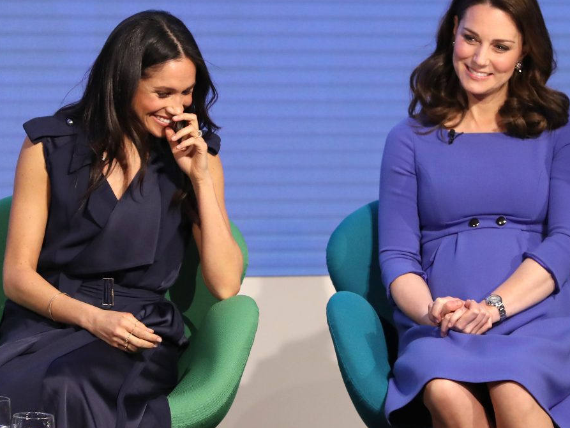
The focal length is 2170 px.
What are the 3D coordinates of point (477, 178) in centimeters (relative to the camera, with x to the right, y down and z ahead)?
(56, -10, 632)

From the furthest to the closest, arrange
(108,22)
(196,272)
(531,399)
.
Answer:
(108,22) > (196,272) > (531,399)

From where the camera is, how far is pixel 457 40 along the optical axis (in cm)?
645

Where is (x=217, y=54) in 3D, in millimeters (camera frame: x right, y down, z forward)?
(-253, -595, 8100)

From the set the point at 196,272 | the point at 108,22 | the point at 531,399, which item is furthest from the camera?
the point at 108,22

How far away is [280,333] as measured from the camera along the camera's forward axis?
26.6 feet

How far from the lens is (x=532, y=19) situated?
6.37 metres

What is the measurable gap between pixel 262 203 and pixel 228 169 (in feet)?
0.60

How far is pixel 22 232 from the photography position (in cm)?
609

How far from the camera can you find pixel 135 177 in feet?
20.7

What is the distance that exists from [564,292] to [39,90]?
2.62 meters

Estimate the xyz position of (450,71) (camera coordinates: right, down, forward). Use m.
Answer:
(0.51, -0.44, 6.69)

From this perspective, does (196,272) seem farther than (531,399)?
Yes

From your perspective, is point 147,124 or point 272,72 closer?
point 147,124

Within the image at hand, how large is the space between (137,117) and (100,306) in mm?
584

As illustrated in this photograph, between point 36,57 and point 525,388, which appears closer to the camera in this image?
point 525,388

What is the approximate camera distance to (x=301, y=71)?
322 inches

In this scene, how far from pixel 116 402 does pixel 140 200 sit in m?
0.84

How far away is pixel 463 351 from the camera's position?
18.6ft

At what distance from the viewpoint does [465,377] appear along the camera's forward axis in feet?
18.0

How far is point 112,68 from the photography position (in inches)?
243

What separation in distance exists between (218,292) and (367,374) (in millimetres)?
736

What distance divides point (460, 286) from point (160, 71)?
104cm
